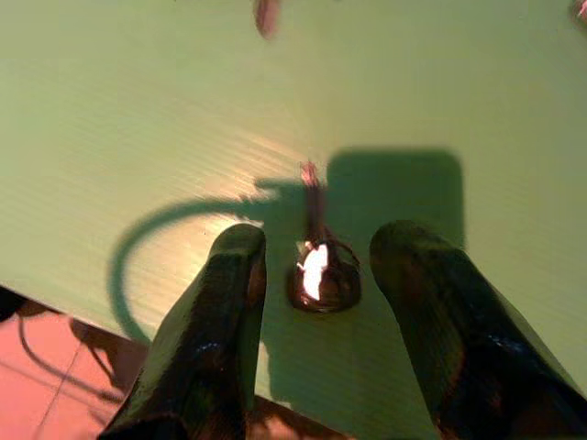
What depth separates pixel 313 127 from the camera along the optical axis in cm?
13.0

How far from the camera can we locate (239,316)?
0.064 metres

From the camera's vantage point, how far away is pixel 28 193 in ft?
0.413

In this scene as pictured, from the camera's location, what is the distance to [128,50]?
131 mm

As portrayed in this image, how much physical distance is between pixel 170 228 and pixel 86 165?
0.120 feet

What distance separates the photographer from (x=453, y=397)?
0.064 meters

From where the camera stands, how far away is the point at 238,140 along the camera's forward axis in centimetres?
12.9

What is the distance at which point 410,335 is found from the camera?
0.080 metres

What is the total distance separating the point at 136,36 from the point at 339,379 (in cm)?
13.7

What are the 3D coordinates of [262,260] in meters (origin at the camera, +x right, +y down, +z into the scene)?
(-0.008, 0.012, 0.099)

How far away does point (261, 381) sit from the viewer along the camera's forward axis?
0.120 meters

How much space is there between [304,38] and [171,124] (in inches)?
2.21

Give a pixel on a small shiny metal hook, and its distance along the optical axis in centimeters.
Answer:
(318, 276), 12.0 centimeters

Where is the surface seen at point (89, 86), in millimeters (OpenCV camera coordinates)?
(-72, -45, 130)

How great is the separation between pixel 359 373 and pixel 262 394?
0.032 m
